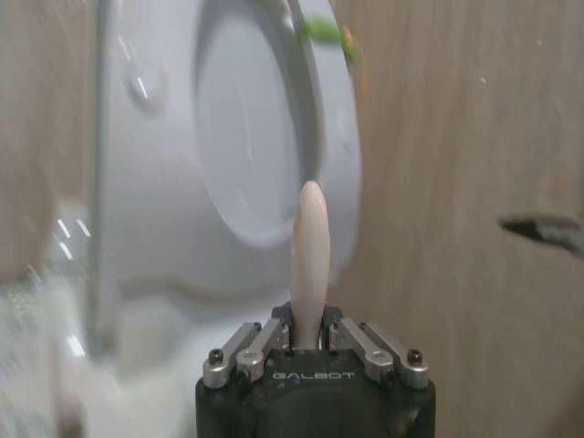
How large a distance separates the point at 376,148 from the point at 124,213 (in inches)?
26.89

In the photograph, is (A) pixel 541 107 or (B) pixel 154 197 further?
(A) pixel 541 107

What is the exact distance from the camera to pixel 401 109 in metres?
0.771

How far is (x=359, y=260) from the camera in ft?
2.826

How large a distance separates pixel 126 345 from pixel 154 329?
0.101 ft

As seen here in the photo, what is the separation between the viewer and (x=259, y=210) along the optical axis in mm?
457

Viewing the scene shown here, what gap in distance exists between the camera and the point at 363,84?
2.792 ft

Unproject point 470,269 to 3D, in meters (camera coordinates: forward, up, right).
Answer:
(0.664, -0.080, 0.392)

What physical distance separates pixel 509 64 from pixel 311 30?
0.458 metres

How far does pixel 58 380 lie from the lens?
302 mm

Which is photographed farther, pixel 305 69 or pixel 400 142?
pixel 400 142

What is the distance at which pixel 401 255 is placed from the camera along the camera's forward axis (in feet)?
2.532

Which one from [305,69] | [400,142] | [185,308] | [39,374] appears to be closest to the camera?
[39,374]

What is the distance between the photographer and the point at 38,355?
0.929 ft

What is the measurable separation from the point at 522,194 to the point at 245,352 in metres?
0.680

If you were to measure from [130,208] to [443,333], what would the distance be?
694 mm

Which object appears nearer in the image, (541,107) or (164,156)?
(164,156)

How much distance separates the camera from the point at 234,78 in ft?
1.386

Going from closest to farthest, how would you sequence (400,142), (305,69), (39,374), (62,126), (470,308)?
(39,374) → (305,69) → (62,126) → (470,308) → (400,142)

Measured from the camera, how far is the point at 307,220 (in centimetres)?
16.4

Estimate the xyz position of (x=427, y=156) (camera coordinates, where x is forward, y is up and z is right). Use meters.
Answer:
(0.727, 0.121, 0.322)

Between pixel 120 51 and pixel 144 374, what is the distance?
262 millimetres

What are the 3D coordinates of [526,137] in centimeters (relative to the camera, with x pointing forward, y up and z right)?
(59.6, 12.8, 46.5)
